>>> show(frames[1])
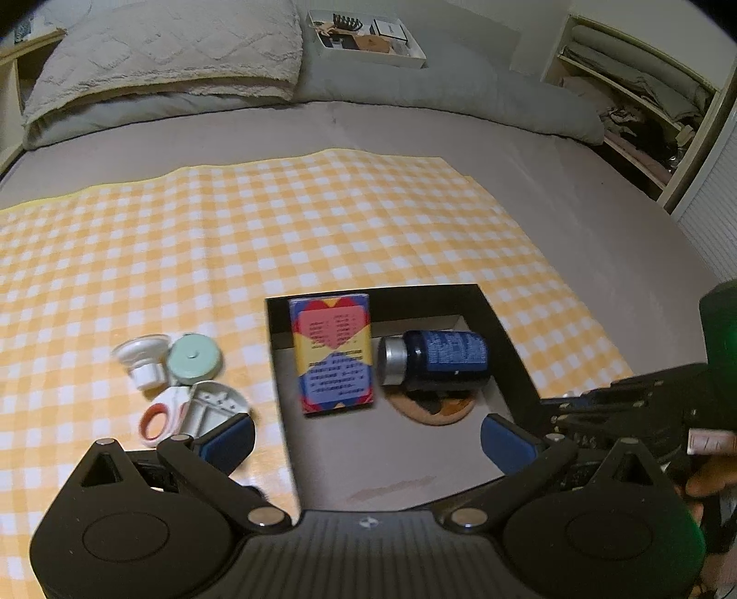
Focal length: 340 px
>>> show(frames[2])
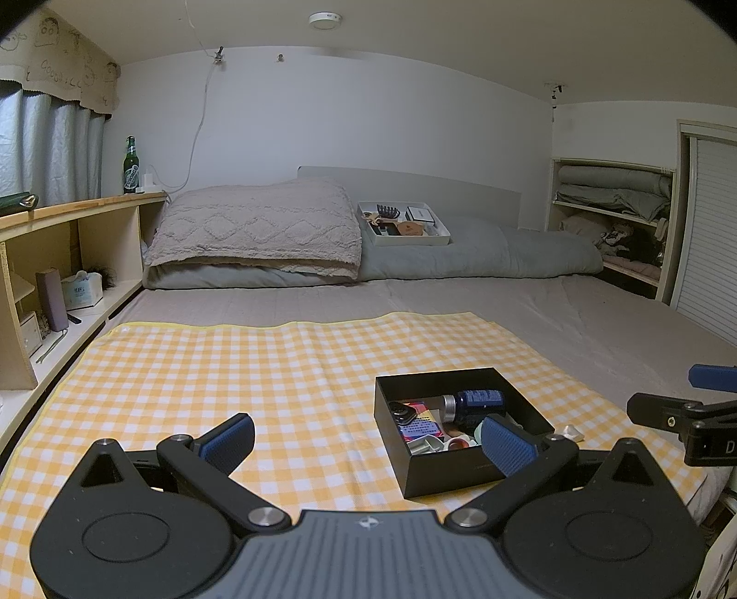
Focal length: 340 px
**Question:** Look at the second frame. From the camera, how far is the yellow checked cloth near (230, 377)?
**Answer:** 57.7 centimetres.

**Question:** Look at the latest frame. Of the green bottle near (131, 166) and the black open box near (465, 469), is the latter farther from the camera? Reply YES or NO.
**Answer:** NO.

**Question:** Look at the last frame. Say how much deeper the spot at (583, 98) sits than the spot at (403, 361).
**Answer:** 48.2 centimetres.

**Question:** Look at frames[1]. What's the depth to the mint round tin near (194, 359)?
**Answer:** 27.3 centimetres.

